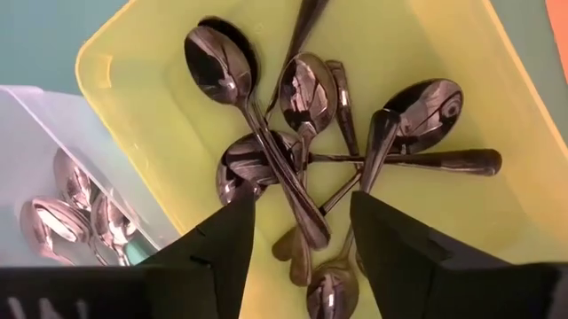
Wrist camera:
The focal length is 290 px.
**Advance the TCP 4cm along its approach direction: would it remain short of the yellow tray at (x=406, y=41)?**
yep

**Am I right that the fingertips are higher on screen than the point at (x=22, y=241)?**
yep

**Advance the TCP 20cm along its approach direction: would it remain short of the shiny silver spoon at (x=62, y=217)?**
nope

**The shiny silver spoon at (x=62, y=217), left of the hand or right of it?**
left

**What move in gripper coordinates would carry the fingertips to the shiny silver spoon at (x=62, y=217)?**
19.9cm to the left / 7.7cm down / 11.6cm forward

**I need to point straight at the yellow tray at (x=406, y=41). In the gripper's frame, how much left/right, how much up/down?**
6.4cm to the right / 6.2cm up

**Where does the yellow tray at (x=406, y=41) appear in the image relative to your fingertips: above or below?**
above

